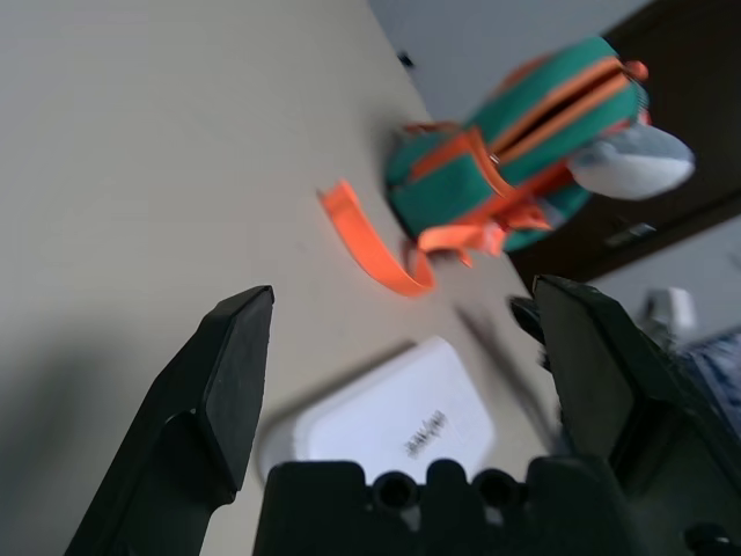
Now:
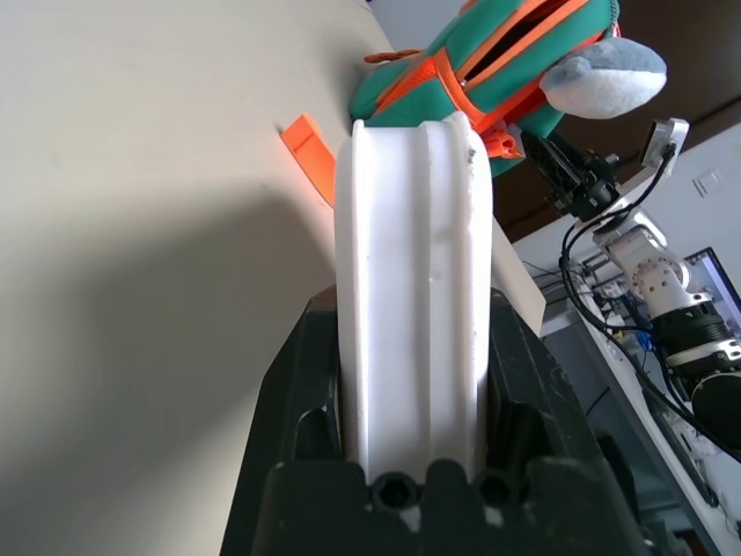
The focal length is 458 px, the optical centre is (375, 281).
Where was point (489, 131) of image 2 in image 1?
[517, 204]
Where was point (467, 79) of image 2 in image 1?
[498, 155]
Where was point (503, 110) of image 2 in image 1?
[531, 185]
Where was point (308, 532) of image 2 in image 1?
on the gripper
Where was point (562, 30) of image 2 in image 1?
[590, 117]
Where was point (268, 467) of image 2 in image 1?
on the gripper
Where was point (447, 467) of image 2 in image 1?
on the gripper
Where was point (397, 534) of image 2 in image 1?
on the gripper
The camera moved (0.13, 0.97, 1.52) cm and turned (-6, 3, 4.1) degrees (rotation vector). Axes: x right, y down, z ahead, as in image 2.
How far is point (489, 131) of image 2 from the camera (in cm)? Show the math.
Match in image 1: (517, 204)
Lens distortion: small
Without the rotation = (517, 204) rotated by (6, -3, -4.1) degrees = (487, 146)
Disparity in y = 146 - 131 = 15 px
Pixels from centre = 146 - 281 = -135 px
Depth = (focal length * move down - pixels from centre * move ahead) / disparity = (458 * 0.97 - (-135) * 1.52) / 15 = (444.26 - (-205.2)) / 15 = 649.46 / 15 = 43.3 cm
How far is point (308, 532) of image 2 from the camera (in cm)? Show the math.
Match in image 1: it moves with the camera, so can't triangulate
Estimated depth ~ 5.6 cm
